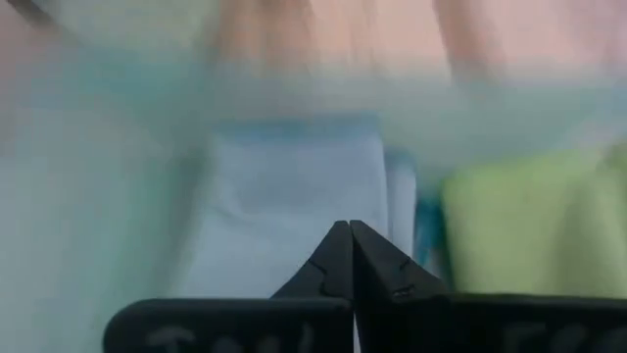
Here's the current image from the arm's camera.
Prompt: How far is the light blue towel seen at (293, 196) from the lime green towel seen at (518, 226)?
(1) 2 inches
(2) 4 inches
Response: (2)

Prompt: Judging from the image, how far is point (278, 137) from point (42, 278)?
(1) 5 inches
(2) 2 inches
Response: (1)

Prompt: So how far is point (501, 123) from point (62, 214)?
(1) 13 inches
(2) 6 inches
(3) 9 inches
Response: (3)

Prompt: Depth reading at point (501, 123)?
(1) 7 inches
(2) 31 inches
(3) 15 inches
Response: (1)

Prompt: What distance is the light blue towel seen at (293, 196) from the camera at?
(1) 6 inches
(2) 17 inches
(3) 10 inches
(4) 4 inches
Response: (1)

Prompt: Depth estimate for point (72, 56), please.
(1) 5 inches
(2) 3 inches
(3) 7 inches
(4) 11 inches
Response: (3)

